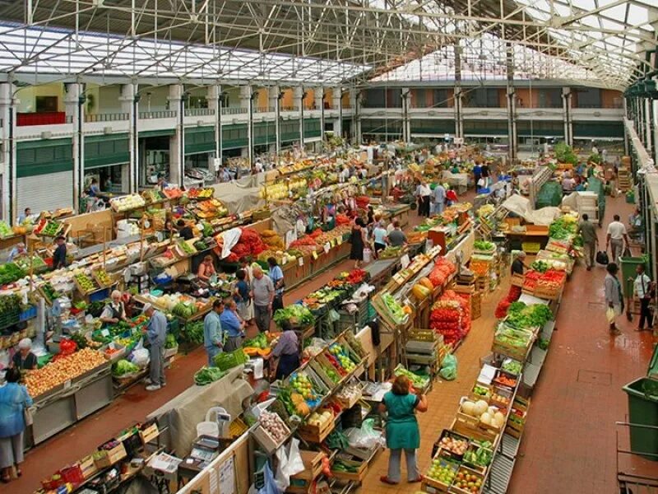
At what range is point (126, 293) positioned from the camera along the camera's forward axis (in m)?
11.0

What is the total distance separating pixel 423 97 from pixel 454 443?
3724 cm

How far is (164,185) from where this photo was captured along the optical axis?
21234mm

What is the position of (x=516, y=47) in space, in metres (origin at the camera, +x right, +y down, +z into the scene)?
(8.12, -8.66, 30.61)

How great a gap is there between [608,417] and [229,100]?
95.4 feet

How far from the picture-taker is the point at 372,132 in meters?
43.9

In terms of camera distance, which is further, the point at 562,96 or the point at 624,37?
the point at 562,96

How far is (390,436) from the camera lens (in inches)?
252

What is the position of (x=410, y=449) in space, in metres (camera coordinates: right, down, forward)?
(0.74, 1.85, 6.44)

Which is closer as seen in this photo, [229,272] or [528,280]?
[528,280]

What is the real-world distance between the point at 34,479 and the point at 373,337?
3986 millimetres

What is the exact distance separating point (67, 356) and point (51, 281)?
2203mm

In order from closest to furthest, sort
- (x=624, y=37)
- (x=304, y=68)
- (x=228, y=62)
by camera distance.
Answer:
(x=624, y=37)
(x=228, y=62)
(x=304, y=68)

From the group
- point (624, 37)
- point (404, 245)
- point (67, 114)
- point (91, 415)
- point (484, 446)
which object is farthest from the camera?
point (67, 114)

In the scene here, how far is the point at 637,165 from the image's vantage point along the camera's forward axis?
70.8 feet

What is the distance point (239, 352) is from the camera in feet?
25.8

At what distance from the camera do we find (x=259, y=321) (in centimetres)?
1044

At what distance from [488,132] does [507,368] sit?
33.8 m

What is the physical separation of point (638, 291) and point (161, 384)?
288 inches

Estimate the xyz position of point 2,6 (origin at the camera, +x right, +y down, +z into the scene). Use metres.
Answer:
(-7.24, -5.34, 15.65)

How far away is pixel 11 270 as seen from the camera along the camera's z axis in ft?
36.4

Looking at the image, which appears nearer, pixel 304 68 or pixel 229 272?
pixel 229 272

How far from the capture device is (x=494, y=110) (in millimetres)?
40000
